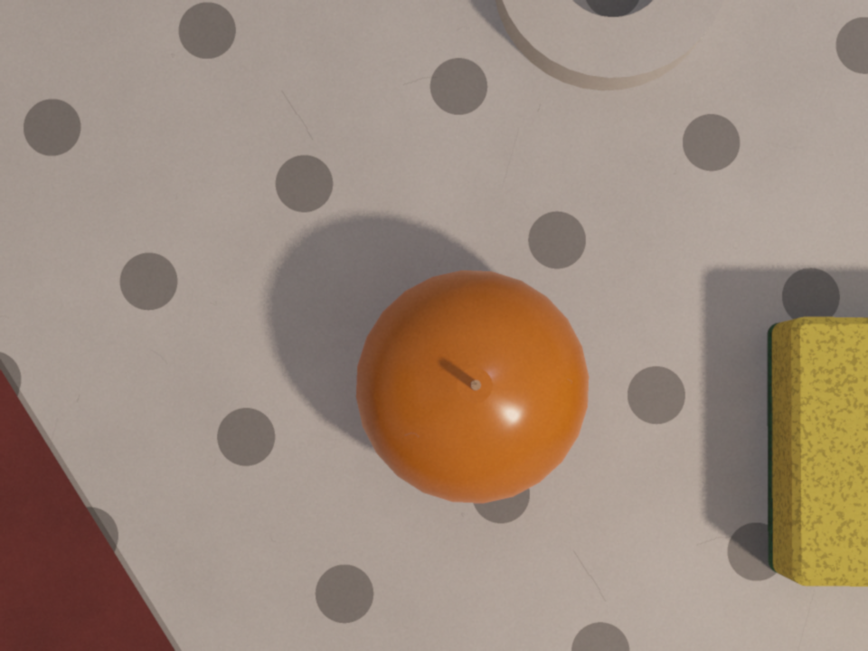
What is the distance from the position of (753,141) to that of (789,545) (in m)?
0.119

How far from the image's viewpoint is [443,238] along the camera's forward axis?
466mm

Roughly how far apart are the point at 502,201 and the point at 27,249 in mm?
140

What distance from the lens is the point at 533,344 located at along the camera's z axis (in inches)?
16.17

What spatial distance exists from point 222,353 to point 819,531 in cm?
17.6

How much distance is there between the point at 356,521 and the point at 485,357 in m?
0.082

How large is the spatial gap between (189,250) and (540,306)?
0.111 meters

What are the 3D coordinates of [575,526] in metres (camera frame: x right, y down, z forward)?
(0.041, 0.058, 0.462)

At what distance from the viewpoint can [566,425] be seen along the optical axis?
41.7 centimetres

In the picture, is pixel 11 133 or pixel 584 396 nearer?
pixel 584 396

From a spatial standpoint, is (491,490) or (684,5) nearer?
(491,490)

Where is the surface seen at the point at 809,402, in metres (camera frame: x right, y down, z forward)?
(0.101, 0.021, 0.429)

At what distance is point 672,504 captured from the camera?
462 mm

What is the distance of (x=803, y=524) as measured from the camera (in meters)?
0.428

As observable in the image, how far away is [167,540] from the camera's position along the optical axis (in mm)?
462

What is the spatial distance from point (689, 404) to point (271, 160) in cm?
14.1

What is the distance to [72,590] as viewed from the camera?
1282mm

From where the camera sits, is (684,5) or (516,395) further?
(684,5)

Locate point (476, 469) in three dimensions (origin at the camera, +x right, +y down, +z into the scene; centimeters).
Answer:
(1.1, 3.7, 41.1)

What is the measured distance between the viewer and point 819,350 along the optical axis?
0.430 meters

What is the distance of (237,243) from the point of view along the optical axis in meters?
0.466
